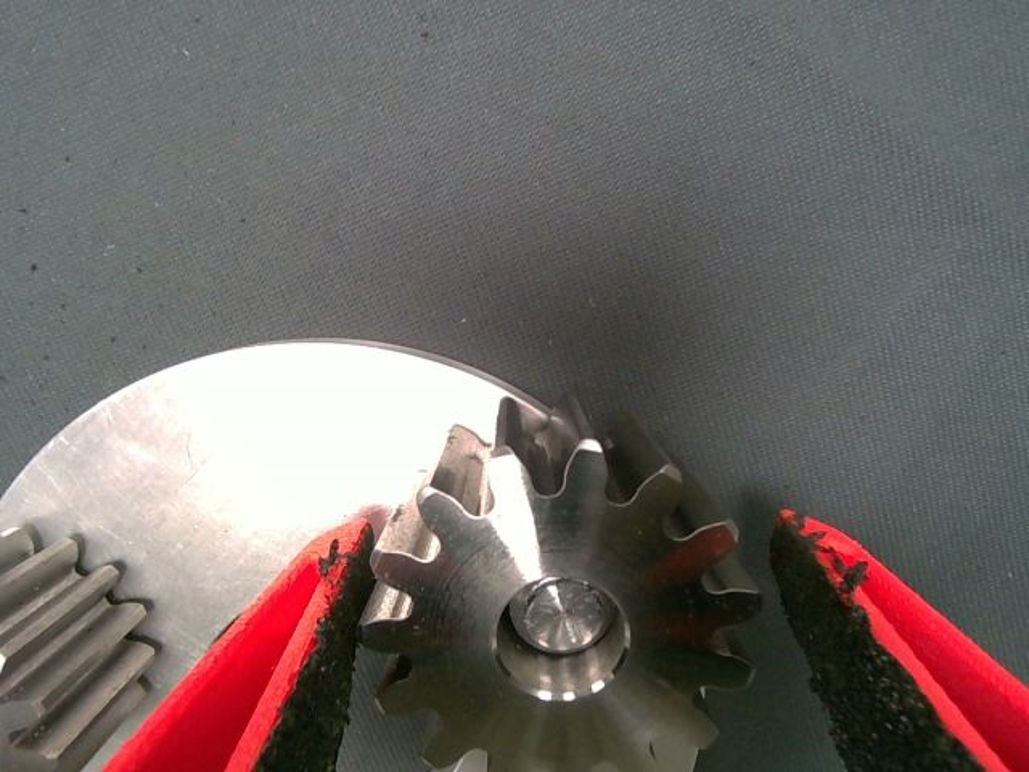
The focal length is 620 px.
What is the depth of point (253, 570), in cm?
10.3
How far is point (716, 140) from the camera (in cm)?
9.8
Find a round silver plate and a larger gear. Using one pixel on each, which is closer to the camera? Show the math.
Round silver plate: pixel (243, 465), depth: about 9.9 cm
Larger gear: pixel (481, 587), depth: about 7.7 cm
Compare the depths: 7.7 < 9.9
Closer: larger gear
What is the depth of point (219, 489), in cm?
10.0
